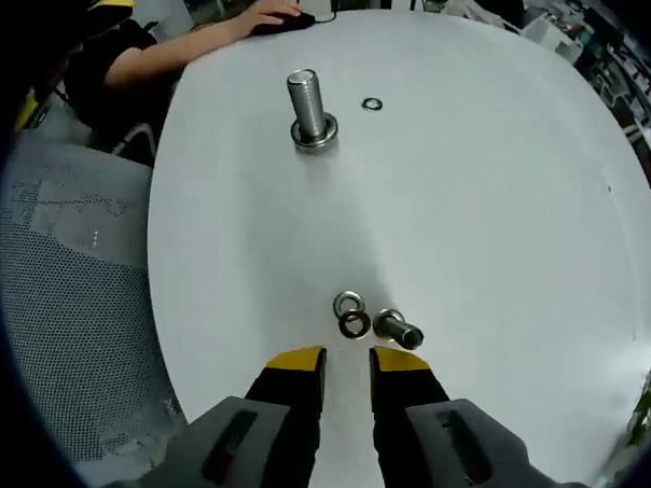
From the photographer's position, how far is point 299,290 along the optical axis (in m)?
0.14

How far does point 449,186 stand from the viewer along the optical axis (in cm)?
14.9

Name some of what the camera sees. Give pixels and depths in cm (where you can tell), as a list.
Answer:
- small bolt [398,330]
- grey mesh chair [74,303]
- large threaded stud [309,107]: 12.7 cm
- white table [495,194]: 14.2 cm

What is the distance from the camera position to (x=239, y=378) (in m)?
0.13

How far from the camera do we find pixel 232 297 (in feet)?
0.49

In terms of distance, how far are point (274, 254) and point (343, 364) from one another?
0.09m

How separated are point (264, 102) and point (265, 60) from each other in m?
0.11

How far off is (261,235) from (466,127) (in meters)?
0.20

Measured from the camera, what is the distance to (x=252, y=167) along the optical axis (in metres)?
0.17

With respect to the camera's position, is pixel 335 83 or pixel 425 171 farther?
pixel 335 83

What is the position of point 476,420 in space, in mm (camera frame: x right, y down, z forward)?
(44, 53, 41)

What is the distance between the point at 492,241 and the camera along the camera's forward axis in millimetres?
134

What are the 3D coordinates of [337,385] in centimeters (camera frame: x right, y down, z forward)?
(0.7, 9.0, 12.5)

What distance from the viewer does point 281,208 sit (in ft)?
0.53

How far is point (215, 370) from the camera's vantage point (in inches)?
5.40

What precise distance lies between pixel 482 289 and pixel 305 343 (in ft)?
0.41

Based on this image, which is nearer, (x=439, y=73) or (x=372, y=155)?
(x=372, y=155)

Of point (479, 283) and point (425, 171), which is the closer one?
point (479, 283)
